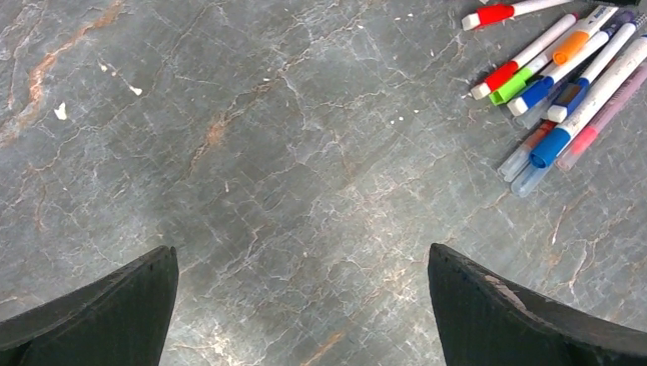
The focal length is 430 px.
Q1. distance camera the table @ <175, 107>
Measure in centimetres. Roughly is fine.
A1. About 28 centimetres from the camera.

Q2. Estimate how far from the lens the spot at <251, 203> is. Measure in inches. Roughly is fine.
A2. Approximately 12 inches.

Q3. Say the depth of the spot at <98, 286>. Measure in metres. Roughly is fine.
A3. Its depth is about 0.10 metres.

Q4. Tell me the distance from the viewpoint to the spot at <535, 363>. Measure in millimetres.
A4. Roughly 79 millimetres.

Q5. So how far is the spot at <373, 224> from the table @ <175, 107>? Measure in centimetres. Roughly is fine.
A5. About 16 centimetres apart.

